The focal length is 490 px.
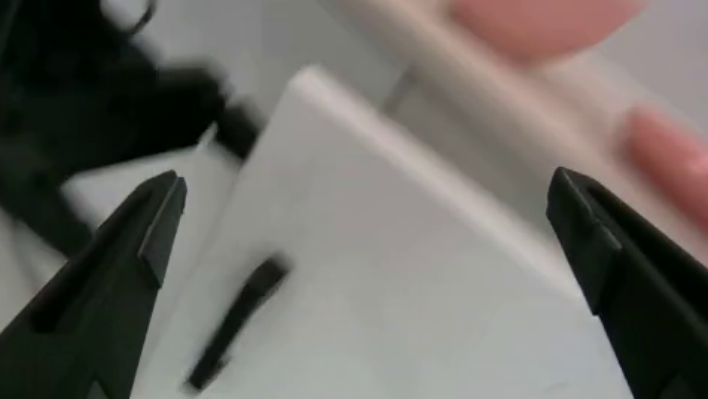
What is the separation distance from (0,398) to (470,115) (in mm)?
253

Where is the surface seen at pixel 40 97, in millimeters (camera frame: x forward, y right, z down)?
(187, -125, -41)

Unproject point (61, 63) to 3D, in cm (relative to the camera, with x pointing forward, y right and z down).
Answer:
(19.4, -12.1, -5.6)

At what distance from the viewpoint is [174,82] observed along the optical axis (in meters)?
0.218

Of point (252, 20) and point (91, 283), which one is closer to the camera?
point (91, 283)

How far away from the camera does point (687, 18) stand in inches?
27.48

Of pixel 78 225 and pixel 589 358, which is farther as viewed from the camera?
pixel 589 358

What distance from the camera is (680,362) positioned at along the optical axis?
0.256 ft

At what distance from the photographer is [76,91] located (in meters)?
0.194

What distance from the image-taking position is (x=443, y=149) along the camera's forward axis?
303mm

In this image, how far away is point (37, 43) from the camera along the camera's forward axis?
19.1 centimetres

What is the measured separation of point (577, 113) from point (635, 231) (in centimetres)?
25.1

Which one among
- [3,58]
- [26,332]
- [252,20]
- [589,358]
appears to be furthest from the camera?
[252,20]

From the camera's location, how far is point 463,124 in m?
0.284

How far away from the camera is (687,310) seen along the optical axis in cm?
7.8

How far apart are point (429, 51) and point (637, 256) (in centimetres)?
21.3

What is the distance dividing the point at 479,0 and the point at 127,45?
0.235m

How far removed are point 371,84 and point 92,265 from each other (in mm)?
262

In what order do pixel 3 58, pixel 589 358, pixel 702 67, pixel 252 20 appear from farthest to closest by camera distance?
pixel 702 67, pixel 252 20, pixel 589 358, pixel 3 58

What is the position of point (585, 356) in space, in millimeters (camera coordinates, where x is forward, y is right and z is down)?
(261, 121, 83)

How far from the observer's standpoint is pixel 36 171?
0.190 m

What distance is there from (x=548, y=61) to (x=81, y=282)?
1.138 ft

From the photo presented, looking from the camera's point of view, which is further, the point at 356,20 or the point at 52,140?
the point at 356,20
